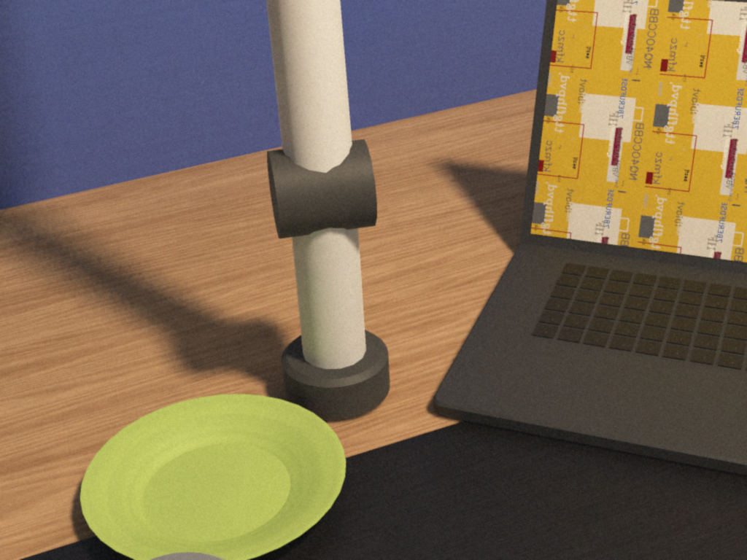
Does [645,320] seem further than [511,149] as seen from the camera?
No

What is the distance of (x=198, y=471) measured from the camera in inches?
29.17

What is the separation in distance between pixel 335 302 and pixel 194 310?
0.208 metres

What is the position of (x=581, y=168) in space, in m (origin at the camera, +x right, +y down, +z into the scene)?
(0.171, -0.092, 0.939)

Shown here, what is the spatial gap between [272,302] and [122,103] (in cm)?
30.5

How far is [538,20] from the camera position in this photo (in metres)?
1.260

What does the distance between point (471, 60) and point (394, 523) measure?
68.2 cm

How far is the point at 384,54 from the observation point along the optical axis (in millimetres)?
1199

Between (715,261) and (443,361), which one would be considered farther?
(715,261)

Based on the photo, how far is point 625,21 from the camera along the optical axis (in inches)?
35.86

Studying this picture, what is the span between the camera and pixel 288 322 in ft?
2.951

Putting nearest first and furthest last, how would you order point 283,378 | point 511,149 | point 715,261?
1. point 283,378
2. point 715,261
3. point 511,149

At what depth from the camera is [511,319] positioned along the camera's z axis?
34.00 inches

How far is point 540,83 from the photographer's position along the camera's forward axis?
0.942 meters

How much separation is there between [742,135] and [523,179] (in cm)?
25.4

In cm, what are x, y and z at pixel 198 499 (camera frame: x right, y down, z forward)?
(-11.0, 13.8, 71.7)

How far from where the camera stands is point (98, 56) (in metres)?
1.074
